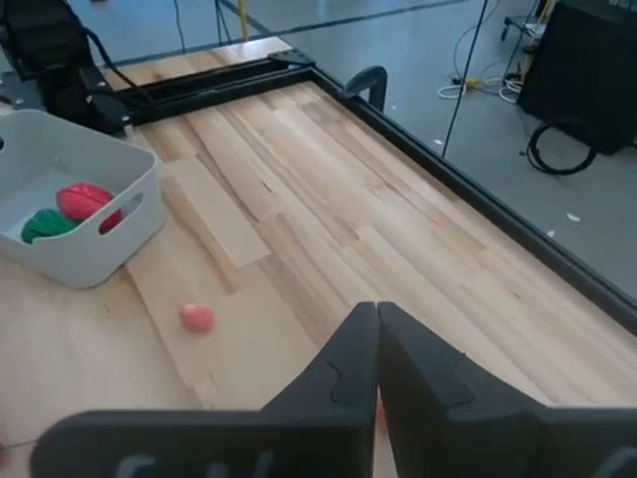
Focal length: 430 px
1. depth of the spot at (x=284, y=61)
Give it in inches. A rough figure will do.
Around 29 in.
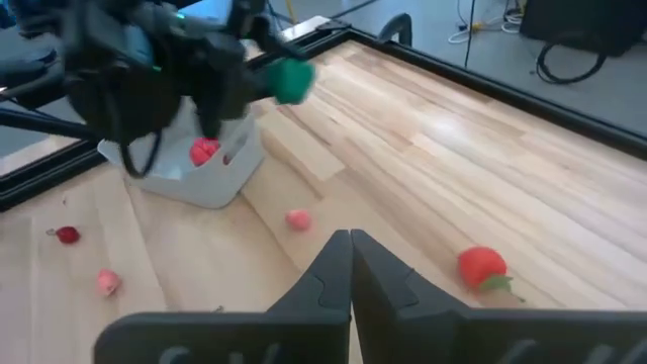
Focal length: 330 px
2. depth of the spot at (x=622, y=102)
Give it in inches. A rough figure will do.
Around 64 in.
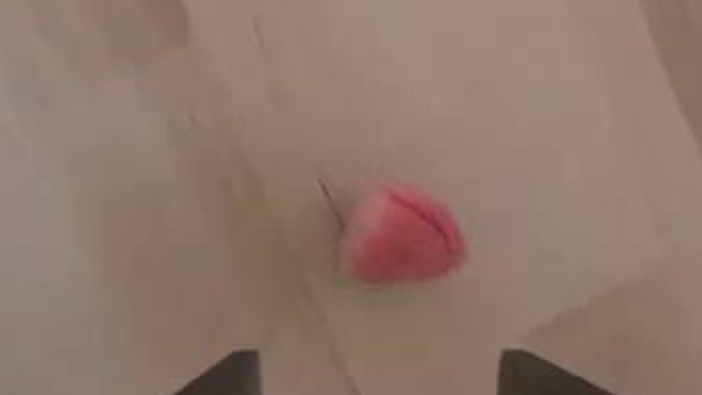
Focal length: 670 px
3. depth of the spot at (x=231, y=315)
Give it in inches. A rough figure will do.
Around 7 in.
